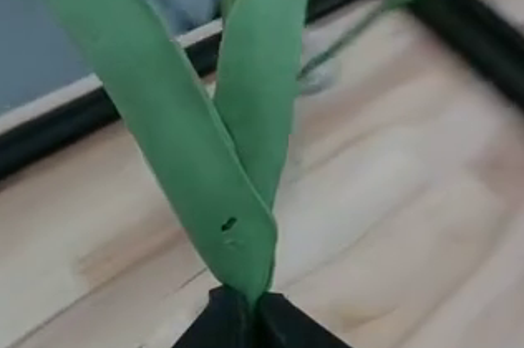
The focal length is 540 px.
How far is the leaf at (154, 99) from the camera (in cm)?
10.3
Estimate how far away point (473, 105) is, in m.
0.482
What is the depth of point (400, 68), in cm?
48.4
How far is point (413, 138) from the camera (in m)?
0.446
